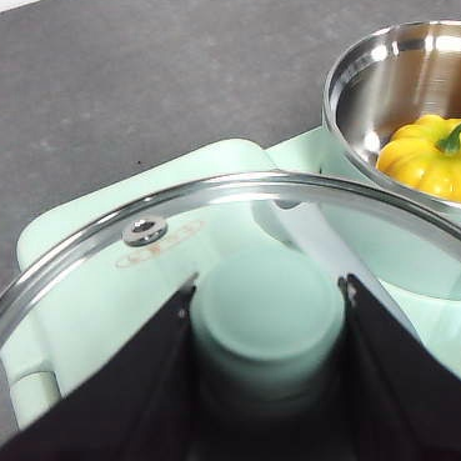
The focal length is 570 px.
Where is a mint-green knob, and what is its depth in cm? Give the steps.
Position in the image: (266, 307)
Edges: (267, 246), (267, 415)
Size in pixels = 415 - 246 = 169 px
Actual size: about 3.2 cm
Distance = focal length * actual size / size in pixels = 570 * 3.2 / 169 = 10.8 cm
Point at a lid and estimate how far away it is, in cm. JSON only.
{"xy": [230, 291], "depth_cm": 10.8}
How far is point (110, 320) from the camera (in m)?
0.200
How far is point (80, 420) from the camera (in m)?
0.073
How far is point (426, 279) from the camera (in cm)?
32.4
